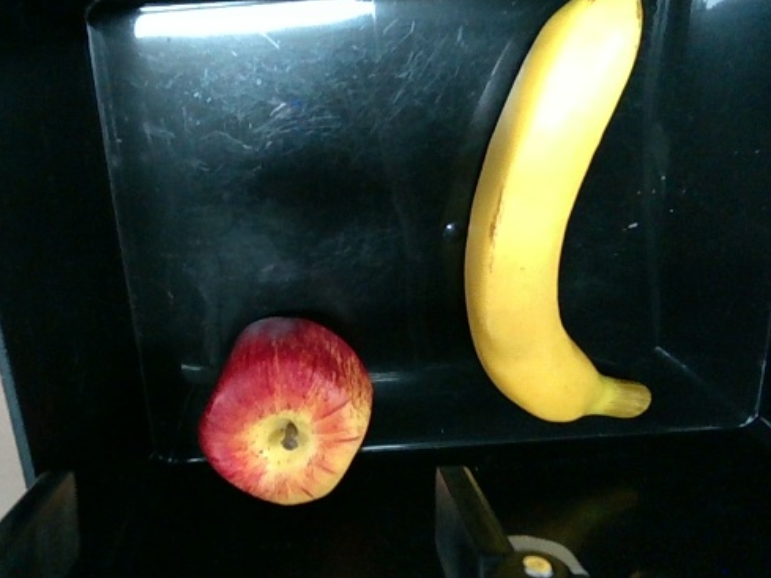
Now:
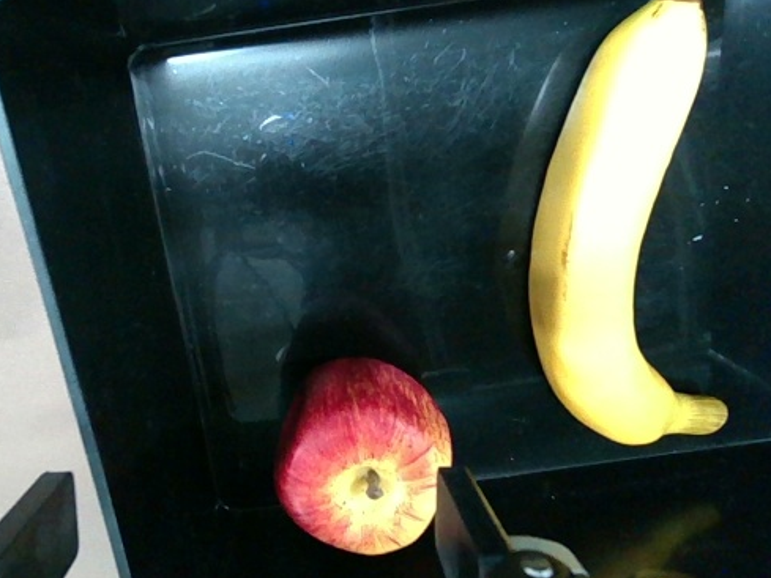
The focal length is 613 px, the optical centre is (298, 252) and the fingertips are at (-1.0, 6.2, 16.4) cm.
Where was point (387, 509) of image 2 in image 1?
[301, 460]
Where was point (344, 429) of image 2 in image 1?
[262, 378]
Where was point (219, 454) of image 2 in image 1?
[157, 404]
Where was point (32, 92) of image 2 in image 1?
out of view
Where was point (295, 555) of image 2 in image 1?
[221, 505]
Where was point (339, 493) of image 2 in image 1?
[256, 442]
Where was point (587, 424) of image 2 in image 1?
[511, 398]
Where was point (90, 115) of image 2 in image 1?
[36, 61]
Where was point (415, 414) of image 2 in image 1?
[335, 371]
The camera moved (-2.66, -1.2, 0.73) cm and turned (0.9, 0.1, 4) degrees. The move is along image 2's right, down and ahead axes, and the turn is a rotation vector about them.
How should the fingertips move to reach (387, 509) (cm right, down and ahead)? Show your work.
Same point in image 1: (301, 460)
Lens distortion: small
Without the rotation = (301, 460) rotated by (-0.9, -0.1, -4) degrees = (315, 470)
Disparity in x = 315 - 387 = -72 px
Pixels from centre = 315 - 298 = 17 px
Depth = (focal length · move right - pixels from centre · move ahead) / disparity = (613 · (-2.66) - 17 · 0.73) / (-72) = (-1630.58 - 12.41) / (-72) = -1642.99 / (-72) = 22.8 cm
Right of the camera = (x - centre x) · depth / focal length = (387 - 298) · 22.8 / 613 = 3.3 cm
Down from the camera = (y - centre y) · depth / focal length = (509 - 252) · 22.8 / 613 = 9.6 cm
From the fingertips = (right, down, depth) - fingertips = (3.3, 9.6, 22.8) - (-1.0, 6.2, 16.4) = (4.3, 3.4, 6.4) cm
Would closing now pinch that exact spot? no
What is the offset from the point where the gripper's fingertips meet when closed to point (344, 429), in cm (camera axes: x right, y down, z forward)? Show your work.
Same point in image 1: (262, 378)
Lens distortion: small
Without the rotation = (262, 378) rotated by (-0.9, -0.1, -4) degrees = (270, 390)
Disparity in x = 270 - 344 = -74 px
Pixels from centre = 270 - 298 = -28 px
Depth = (focal length · move right - pixels from centre · move ahead) / disparity = (613 · (-2.66) - (-28) · 0.73) / (-74) = (-1630.58 - (-20.44)) / (-74) = -1610.14 / (-74) = 21.8 cm
Right of the camera = (x - centre x) · depth / focal length = (344 - 298) · 21.8 / 613 = 1.6 cm
Down from the camera = (y - centre y) · depth / focal length = (429 - 252) · 21.8 / 613 = 6.3 cm
From the fingertips = (right, down, depth) - fingertips = (1.6, 6.3, 21.8) - (-1.0, 6.2, 16.4) = (2.6, 0.1, 5.4) cm
Would closing now pinch that exact spot? no
